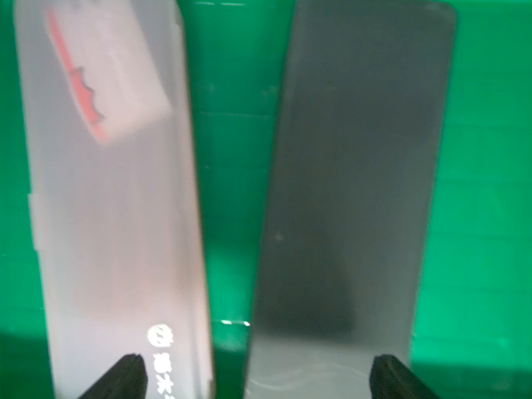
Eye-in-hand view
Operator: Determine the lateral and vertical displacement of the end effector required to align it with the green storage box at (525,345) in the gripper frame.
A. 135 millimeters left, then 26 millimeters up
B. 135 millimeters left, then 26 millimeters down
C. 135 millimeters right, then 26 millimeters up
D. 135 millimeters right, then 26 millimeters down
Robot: D.
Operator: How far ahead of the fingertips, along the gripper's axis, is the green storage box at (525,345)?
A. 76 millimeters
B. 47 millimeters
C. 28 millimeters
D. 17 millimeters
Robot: C.
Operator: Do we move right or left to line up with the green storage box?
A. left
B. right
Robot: B.
